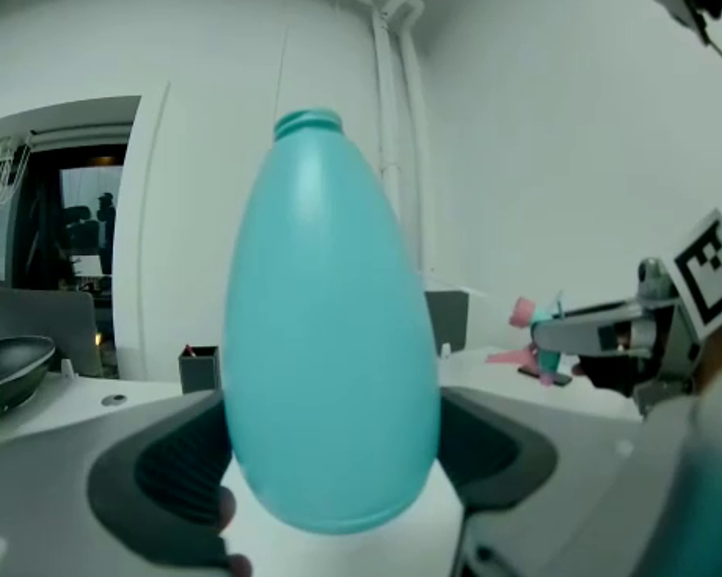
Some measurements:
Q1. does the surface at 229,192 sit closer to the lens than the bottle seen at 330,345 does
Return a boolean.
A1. False

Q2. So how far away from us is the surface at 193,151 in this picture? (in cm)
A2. ~65.2 cm

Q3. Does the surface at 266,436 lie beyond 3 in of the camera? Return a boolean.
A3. False

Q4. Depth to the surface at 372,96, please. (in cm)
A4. ~100.5 cm

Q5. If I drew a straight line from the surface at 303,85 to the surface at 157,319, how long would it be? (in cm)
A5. ~115.6 cm

